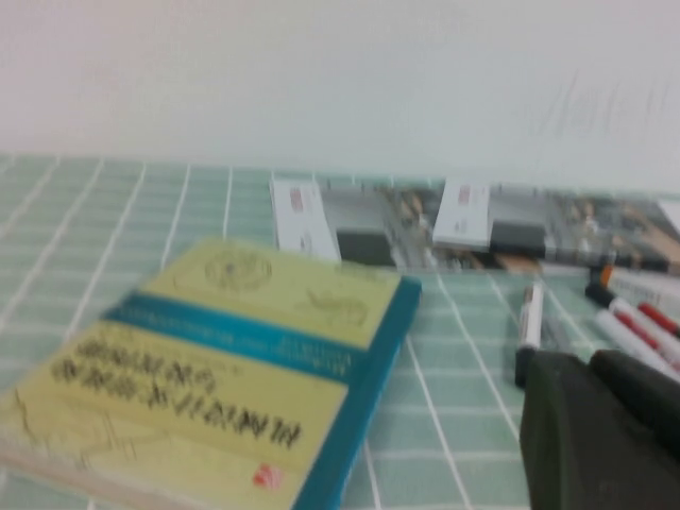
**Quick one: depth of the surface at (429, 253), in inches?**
23.6 in

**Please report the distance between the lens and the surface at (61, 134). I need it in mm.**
715 mm

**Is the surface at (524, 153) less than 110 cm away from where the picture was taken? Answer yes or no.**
Yes

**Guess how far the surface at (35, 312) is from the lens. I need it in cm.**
46.1 cm

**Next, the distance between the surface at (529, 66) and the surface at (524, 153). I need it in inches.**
4.1 in

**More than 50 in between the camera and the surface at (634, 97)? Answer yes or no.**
No

